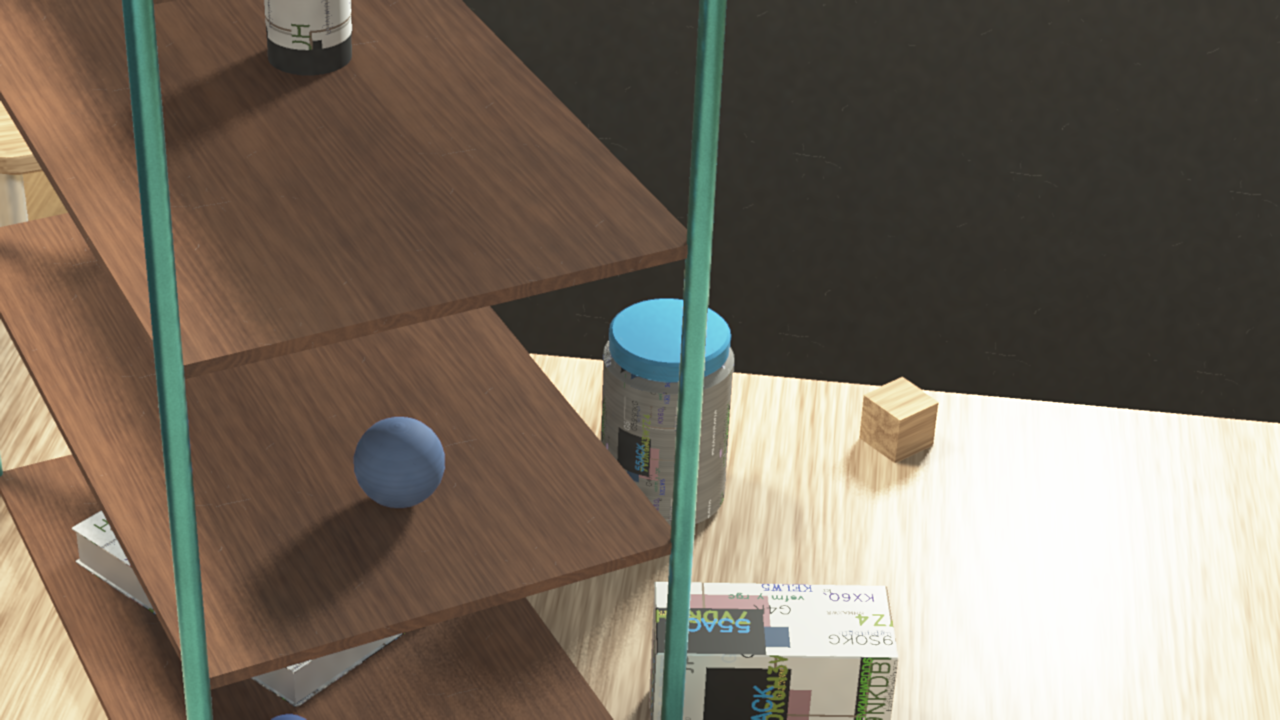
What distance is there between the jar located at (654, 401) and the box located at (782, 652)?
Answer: 0.22 m
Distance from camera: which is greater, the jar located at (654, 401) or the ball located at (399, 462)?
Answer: the jar
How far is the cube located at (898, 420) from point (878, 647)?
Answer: 0.29 m
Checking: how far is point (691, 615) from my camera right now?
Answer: 1.37 m
